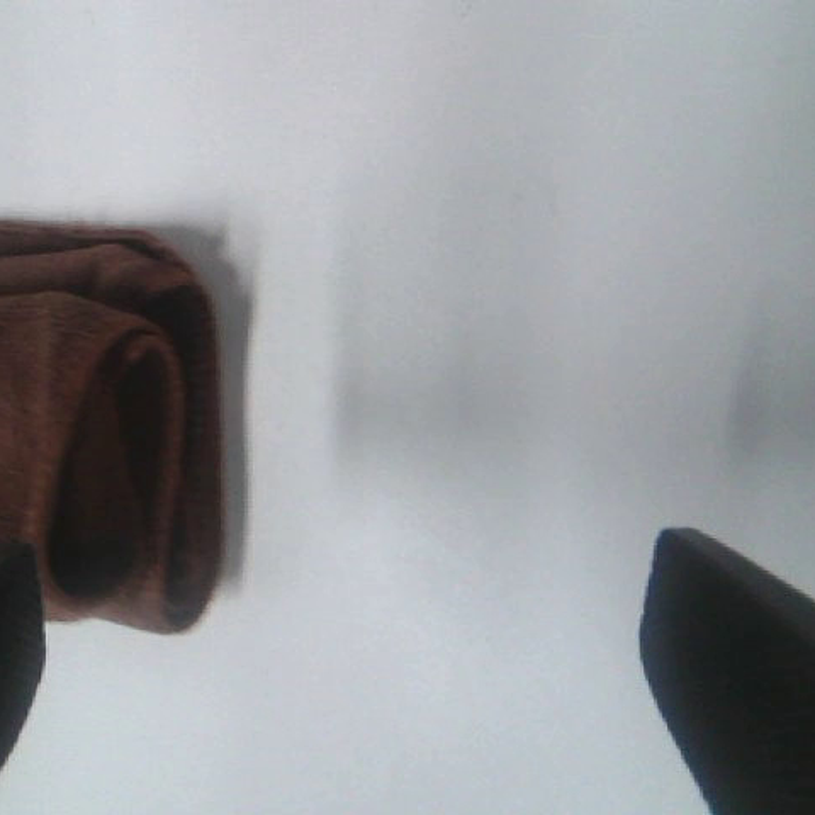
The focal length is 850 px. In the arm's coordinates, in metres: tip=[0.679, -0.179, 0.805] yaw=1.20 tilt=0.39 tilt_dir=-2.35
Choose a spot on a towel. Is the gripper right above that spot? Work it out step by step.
Towel: at (5, 381)
Going straight down, the gripper lands at: (449, 454)
Offset right in the picture ≈ -0.096 m
Offset up in the picture ≈ 0.014 m
Picture right, in the arm's axes = (cos(yaw), sin(yaw)) = (cos(1.20), sin(1.20)) = (0.362, 0.932)
Picture up, in the arm's axes = (-sin(yaw), cos(yaw)) = (-0.932, 0.362)
Move = offset right × picture right + offset up × picture up = -0.096 × (0.362, 0.932) + 0.014 × (-0.932, 0.362) = (-0.048, -0.084) m
Goal = tip + move = (0.679, -0.179) + (-0.048, -0.084) = (0.631, -0.263) m
Length of the move = √((-0.048)² + (-0.084)²) = 0.097 m
Lined up (within 0.02 m)? 0.097 ≥ 0.02, so no
